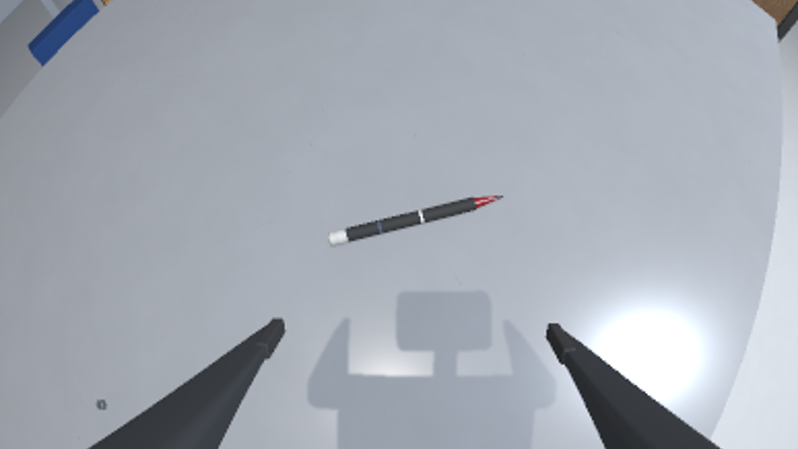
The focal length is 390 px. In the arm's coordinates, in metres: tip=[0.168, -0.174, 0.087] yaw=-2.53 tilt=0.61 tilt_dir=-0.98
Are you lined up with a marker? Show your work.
Marker: pixel (409, 219)
Spot straight below the gripper: (413, 346)
Offset right in the image ≈ -0.004 m
Offset up in the image ≈ 0.097 m
Image right, in the arm's axes = (cos(yaw), sin(yaw)) = (cos(-2.53), sin(-2.53)) = (-0.819, -0.574)
Image up, in the arm's axes = (-sin(yaw), cos(yaw)) = (0.574, -0.819)
Move = offset right × image right + offset up × image up = -0.004 × (-0.819, -0.574) + 0.097 × (0.574, -0.819) = (0.059, -0.077) m
New position = tip + move = (0.168, -0.174) + (0.059, -0.077) = (0.227, -0.251) m
Length of the move = √(0.059² + (-0.077)²) = 0.097 m
Lined up (within 0.02 m)? 0.097 ≥ 0.02, so no
